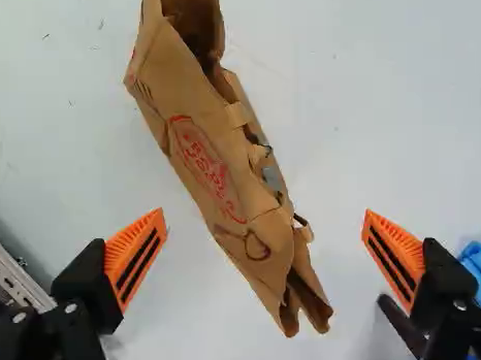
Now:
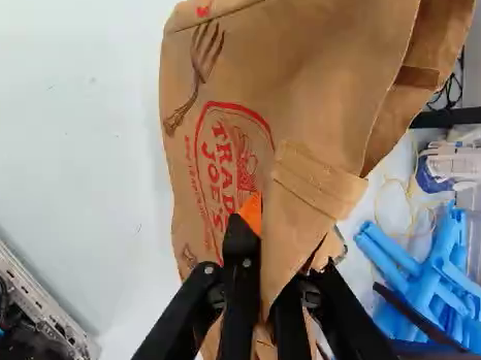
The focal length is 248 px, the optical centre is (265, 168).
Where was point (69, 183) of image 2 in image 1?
[78, 169]
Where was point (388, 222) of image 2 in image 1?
out of view
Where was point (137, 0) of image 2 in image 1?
out of view
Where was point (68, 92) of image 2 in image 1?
[69, 41]
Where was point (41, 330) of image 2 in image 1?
hidden
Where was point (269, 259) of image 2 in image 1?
moved
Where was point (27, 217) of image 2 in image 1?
[31, 209]
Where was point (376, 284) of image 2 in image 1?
hidden
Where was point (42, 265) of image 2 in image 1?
[54, 267]
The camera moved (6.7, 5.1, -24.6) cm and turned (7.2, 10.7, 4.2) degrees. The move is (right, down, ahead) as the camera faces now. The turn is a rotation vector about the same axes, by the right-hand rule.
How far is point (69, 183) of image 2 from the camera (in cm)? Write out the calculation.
In image 1: (78, 169)
Lens distortion: small
Without the rotation = (78, 169) rotated by (-7.2, -10.7, -4.2) degrees = (-9, 222)
Disparity in x = -9 − 69 = -78 px
Pixels from centre = -9 − 265 = -274 px
Depth = (focal length × move right − pixels from centre × move ahead) / disparity = (248 × 6.7 − (-274) × (-24.6)) / (-78) = (1661.6 − 6740.4) / (-78) = -5078.8 / (-78) = 65.1 cm
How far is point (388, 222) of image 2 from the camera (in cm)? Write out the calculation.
In image 1: out of view, so can't triangulate
Depth by eye ≈ 110.3 cm
